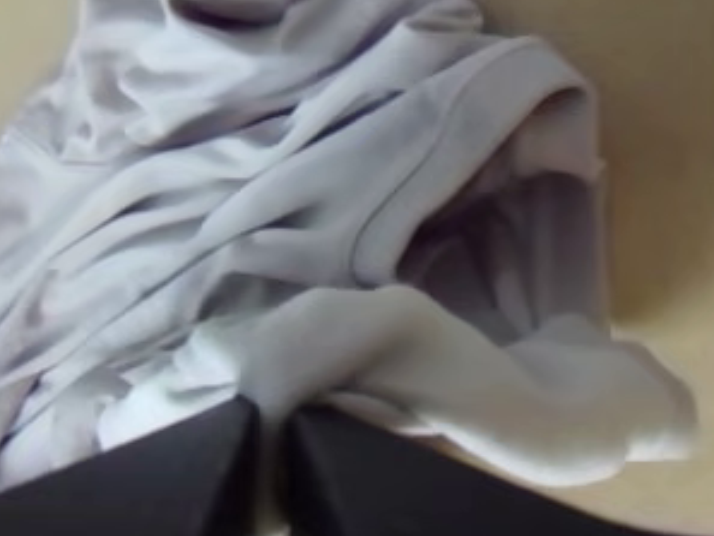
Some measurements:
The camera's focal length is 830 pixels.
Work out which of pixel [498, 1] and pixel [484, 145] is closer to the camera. Pixel [484, 145].
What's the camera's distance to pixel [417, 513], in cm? 6 centimetres.
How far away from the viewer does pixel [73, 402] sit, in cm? 34 centimetres.
